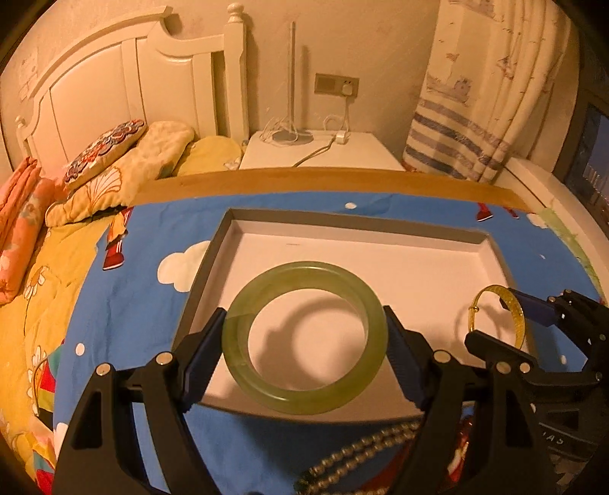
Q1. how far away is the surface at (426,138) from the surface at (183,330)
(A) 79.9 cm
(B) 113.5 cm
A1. A

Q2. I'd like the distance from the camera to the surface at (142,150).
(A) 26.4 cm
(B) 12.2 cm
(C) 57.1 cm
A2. C

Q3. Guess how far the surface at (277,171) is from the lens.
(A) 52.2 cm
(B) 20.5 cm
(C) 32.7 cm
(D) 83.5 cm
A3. C

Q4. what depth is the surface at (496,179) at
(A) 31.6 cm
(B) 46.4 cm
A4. B

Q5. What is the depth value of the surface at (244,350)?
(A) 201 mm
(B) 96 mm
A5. B

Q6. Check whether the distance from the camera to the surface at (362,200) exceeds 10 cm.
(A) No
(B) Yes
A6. B

